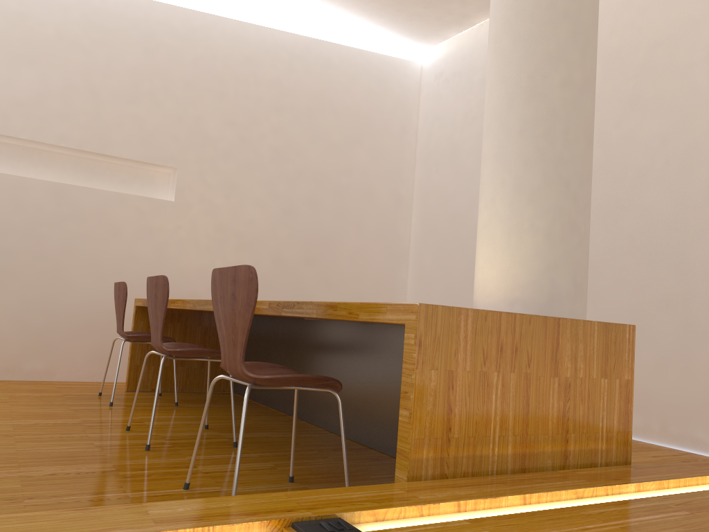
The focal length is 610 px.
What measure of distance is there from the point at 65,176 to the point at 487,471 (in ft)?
13.5

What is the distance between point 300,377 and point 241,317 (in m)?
0.23

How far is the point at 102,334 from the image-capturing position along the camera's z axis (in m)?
4.43

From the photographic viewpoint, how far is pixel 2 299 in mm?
4119

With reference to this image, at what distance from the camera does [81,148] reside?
14.5 feet

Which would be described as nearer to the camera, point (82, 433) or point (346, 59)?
point (82, 433)

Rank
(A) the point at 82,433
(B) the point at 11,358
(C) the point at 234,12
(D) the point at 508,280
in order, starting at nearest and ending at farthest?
(D) the point at 508,280, (A) the point at 82,433, (B) the point at 11,358, (C) the point at 234,12

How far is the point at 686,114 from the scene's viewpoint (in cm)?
357

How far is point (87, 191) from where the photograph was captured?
14.5 feet

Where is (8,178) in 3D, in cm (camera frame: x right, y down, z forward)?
(-235, -59, 417)

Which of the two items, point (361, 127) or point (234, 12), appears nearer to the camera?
point (234, 12)

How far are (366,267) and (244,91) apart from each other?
185cm

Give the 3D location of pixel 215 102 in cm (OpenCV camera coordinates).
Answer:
(-111, -131, 493)

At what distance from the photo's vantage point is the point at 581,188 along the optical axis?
2.28 metres

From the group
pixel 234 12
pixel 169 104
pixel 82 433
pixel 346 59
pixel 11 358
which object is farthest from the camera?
pixel 346 59

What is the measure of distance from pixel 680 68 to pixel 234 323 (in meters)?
3.24

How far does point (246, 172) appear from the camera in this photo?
5034mm

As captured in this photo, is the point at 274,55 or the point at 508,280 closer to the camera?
the point at 508,280

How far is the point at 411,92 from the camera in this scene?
5.92 meters

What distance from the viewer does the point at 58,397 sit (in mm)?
3556

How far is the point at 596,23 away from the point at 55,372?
3.93m

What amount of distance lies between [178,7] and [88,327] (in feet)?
8.37

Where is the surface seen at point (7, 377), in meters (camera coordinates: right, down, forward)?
(-2.32, 0.75, 4.12)
